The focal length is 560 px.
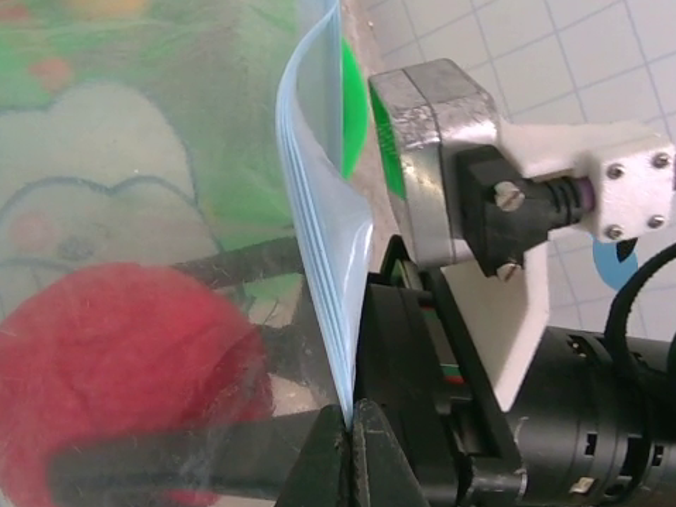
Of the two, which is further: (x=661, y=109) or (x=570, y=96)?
(x=570, y=96)

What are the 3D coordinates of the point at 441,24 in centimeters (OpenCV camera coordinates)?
(14.1, -31.3, 74.7)

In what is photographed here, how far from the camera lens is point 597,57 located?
0.659 metres

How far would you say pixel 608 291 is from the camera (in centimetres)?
71.7

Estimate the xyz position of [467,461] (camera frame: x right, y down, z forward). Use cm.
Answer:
(2.9, 4.6, 12.3)

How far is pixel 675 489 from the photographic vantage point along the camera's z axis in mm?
159

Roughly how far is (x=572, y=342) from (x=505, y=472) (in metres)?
0.067

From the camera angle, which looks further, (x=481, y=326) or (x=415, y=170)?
(x=481, y=326)

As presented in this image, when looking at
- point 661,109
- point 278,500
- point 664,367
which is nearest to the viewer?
point 278,500

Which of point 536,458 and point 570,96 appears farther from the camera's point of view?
point 570,96

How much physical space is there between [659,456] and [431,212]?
9.9 centimetres

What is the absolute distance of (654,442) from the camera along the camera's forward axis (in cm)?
15.4

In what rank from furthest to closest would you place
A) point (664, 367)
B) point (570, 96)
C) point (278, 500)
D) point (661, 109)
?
point (570, 96), point (661, 109), point (664, 367), point (278, 500)

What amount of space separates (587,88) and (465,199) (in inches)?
25.27

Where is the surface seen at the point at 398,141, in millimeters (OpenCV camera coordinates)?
(14, -26, 127)

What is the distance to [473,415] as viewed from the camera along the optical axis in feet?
0.448

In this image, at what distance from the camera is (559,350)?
0.543 ft

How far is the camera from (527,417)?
5.88 inches

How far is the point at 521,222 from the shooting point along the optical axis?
0.121 m

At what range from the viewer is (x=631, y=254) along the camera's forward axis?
692 millimetres

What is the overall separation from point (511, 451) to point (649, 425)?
0.191ft

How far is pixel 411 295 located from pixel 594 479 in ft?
0.236

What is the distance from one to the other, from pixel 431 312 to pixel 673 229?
616 mm
